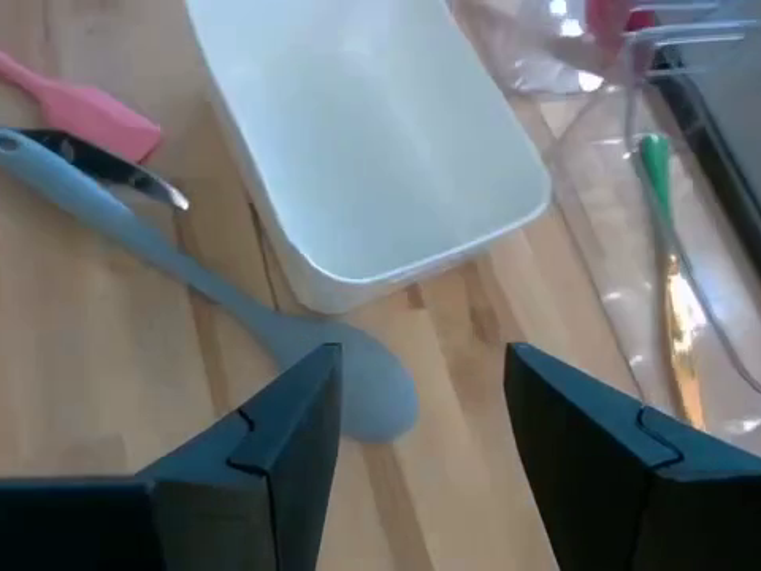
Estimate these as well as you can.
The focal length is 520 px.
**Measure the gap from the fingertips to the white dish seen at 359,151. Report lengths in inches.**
approximately 10.0 inches

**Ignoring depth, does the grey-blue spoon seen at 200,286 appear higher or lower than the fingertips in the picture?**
higher

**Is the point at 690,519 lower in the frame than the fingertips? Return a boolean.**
true

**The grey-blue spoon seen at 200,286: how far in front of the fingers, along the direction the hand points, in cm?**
approximately 16.8 centimetres

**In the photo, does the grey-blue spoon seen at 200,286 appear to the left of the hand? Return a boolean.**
true

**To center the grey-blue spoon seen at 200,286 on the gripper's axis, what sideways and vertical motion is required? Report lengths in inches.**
4.4 inches to the left / 1.8 inches down

